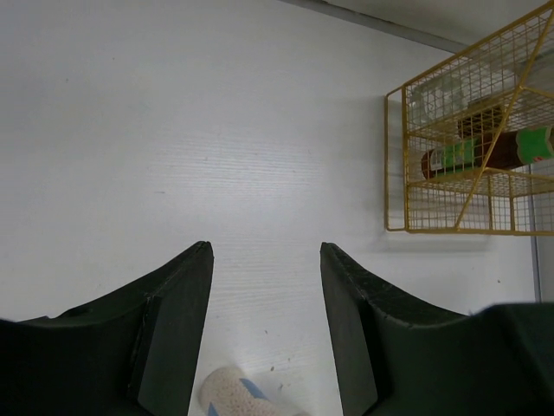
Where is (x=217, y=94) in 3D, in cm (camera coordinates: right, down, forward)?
(-7.6, -14.5, 41.4)

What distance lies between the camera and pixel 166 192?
1.248ft

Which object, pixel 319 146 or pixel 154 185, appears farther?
pixel 319 146

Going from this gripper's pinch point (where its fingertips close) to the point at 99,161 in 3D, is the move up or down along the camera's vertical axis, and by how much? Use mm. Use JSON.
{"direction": "up", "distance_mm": 70}

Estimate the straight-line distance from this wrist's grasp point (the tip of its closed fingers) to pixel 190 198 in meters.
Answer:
0.263

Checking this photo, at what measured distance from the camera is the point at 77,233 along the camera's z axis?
341mm

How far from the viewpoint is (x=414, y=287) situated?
20.78 inches

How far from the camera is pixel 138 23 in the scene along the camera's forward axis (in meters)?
0.380

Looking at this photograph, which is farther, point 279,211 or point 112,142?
point 279,211

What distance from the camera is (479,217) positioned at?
0.604m

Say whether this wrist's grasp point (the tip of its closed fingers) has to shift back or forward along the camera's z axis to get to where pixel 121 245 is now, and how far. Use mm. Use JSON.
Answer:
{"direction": "forward", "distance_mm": 208}

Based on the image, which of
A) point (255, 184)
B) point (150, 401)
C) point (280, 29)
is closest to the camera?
point (150, 401)

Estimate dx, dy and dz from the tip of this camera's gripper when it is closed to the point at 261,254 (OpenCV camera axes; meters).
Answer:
(-0.016, 0.036, 0.275)

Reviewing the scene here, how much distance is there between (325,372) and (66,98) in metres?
0.447

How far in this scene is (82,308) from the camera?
7.7 centimetres

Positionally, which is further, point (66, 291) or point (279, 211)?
point (279, 211)

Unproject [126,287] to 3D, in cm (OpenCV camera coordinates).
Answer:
(-4.2, 2.1, 9.4)

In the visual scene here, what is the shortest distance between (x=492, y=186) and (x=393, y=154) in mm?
229

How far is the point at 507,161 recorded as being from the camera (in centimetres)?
40.2

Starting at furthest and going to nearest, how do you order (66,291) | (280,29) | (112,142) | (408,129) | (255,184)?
(408,129)
(280,29)
(255,184)
(112,142)
(66,291)

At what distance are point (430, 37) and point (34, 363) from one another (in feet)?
2.291

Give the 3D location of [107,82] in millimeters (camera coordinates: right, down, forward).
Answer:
(-185, -140, 362)

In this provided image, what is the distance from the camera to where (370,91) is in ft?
1.698

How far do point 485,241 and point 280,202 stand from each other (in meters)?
0.412

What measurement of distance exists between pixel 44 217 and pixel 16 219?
0.073ft

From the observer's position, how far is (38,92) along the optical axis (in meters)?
0.334

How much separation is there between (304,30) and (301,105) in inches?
4.32
